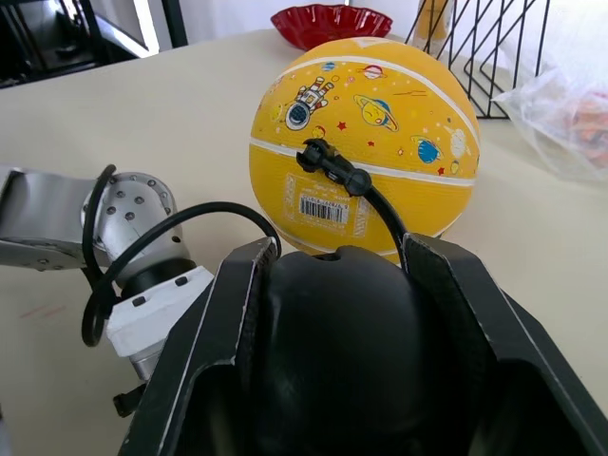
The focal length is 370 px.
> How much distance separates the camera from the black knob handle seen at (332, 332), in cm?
It's about 6.7 centimetres away.
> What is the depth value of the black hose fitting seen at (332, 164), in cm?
Roughly 20.3 centimetres from the viewpoint.
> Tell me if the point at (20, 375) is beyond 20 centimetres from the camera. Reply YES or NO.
YES
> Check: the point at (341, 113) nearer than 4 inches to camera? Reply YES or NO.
NO
